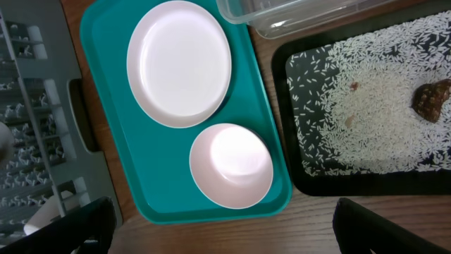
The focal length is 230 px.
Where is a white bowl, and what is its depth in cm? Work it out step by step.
Pixel: (230, 162)
Endpoints: (199, 134), (263, 197)
Size in pixels = √((263 - 199)² + (197 - 134)²) = 90 px
Real size ≈ 12.6 cm
Distance = focal length · real size / size in pixels = 230 · 12.6 / 90 = 32.2 cm
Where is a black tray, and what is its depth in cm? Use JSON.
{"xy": [416, 183], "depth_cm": 25.9}
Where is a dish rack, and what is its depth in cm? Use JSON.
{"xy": [53, 166], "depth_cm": 39.2}
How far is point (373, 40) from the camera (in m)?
0.256
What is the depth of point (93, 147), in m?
0.462
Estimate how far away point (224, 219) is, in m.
0.370
